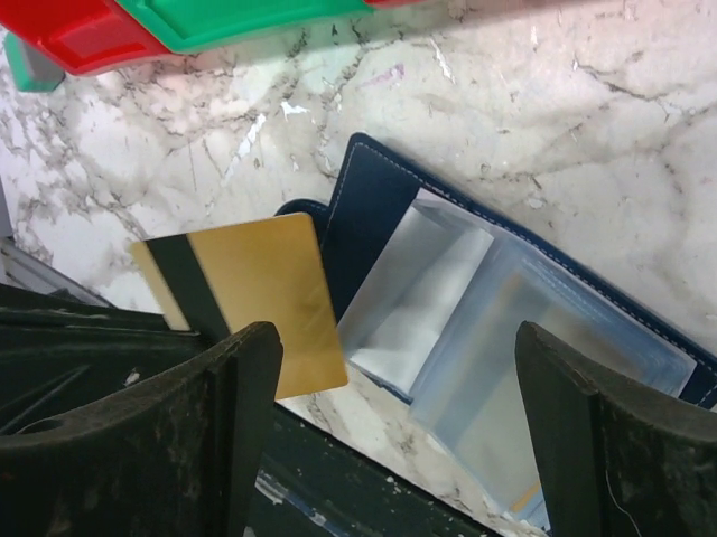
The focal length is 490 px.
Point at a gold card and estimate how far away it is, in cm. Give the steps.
Location: (236, 274)
Endpoints: (175, 328), (329, 294)
Apparent span = √((329 - 175)² + (328 - 294)²) = 158 px
Actual span ≈ 5.3 cm
Distance from the camera = focal length · actual span / apparent span = 490 · 5.3 / 158 = 16.4 cm
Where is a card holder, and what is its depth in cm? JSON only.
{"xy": [381, 179], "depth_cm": 19.2}
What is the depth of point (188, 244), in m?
0.145
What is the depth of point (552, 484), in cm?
11.0
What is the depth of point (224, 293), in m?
0.158
